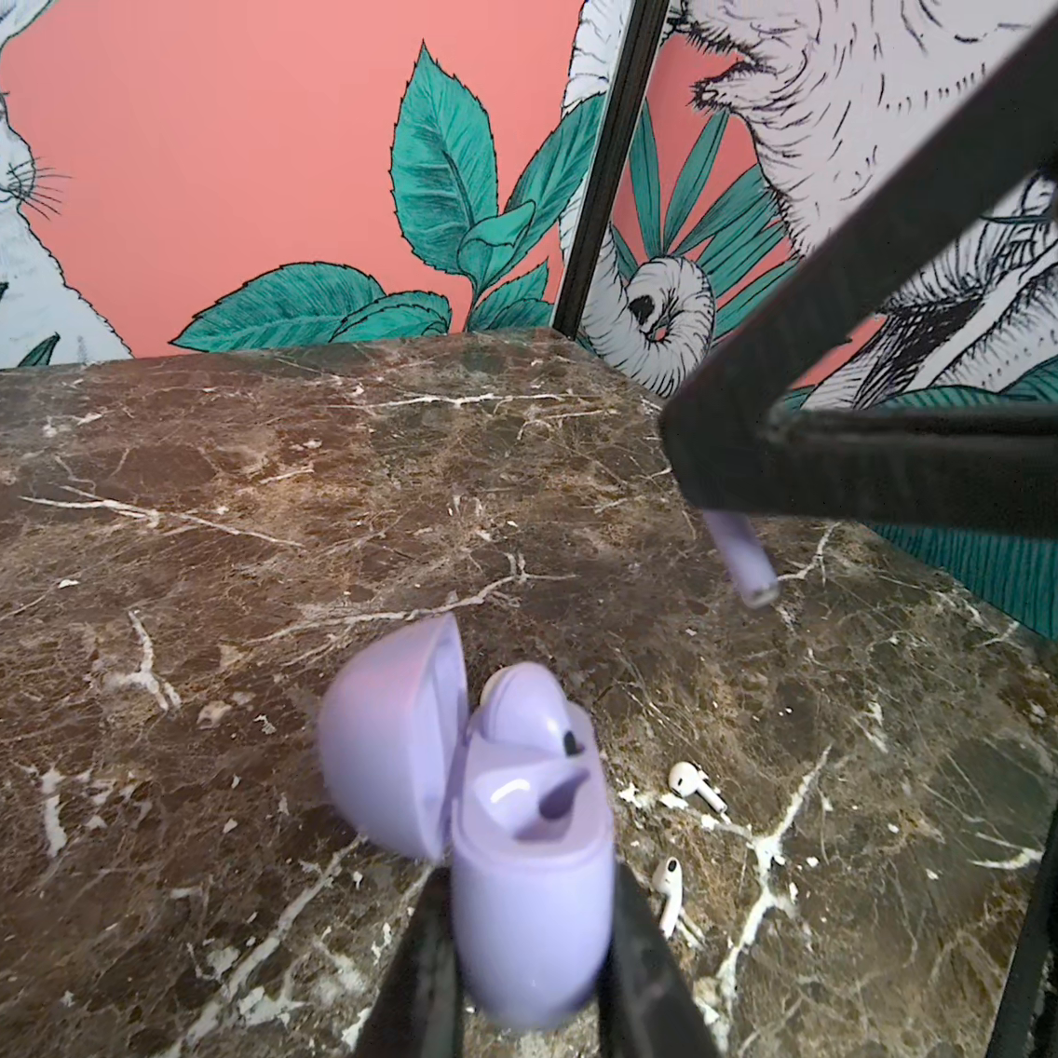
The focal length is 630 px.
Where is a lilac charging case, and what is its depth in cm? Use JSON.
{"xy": [444, 778], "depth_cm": 8.4}
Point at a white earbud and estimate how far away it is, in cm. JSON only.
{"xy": [686, 778], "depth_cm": 34.4}
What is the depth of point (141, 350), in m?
0.596
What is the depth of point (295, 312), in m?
0.681
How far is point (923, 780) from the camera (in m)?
0.399
